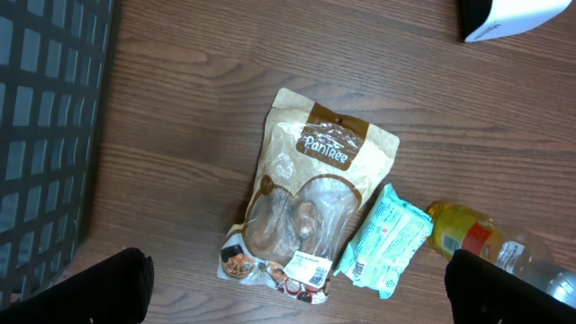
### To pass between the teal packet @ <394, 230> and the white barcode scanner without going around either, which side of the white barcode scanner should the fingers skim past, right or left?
left

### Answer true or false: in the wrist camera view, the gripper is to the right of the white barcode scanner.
false

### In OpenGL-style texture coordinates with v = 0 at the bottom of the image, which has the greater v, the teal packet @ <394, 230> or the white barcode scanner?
the white barcode scanner

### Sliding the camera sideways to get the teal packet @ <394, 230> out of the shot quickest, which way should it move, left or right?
left

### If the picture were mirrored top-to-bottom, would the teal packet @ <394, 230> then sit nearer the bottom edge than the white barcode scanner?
no

